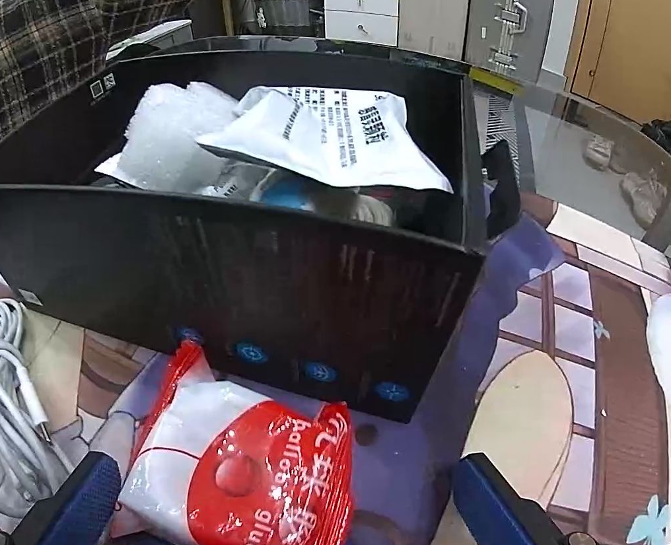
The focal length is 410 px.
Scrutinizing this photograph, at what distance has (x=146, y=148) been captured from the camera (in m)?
0.113

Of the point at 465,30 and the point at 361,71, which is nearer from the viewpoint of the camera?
the point at 361,71

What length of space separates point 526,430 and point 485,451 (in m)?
0.019

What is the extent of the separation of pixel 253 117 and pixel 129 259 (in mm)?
52

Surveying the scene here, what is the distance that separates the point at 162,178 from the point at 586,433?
16.9cm

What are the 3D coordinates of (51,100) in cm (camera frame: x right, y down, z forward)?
(-46.6, -32.6, 53.0)

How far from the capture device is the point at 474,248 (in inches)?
2.84

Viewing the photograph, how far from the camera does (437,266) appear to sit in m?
0.076

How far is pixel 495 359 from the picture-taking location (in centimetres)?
14.1

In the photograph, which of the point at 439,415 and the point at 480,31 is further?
the point at 480,31

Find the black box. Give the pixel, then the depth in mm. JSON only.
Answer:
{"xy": [240, 285], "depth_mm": 95}

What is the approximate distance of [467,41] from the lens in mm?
1507

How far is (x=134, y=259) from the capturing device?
0.098m

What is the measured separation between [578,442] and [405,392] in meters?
0.075

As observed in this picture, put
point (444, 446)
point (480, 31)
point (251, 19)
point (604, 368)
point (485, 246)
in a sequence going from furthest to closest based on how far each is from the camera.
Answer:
point (251, 19) → point (480, 31) → point (604, 368) → point (444, 446) → point (485, 246)

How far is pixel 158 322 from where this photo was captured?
118mm

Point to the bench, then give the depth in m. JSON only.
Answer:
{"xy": [618, 205], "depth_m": 0.239}

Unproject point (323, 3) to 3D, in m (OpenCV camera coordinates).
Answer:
(-0.014, -1.313, 1.649)

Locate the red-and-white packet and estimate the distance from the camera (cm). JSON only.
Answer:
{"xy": [247, 496], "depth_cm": 8.3}

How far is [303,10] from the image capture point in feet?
5.582
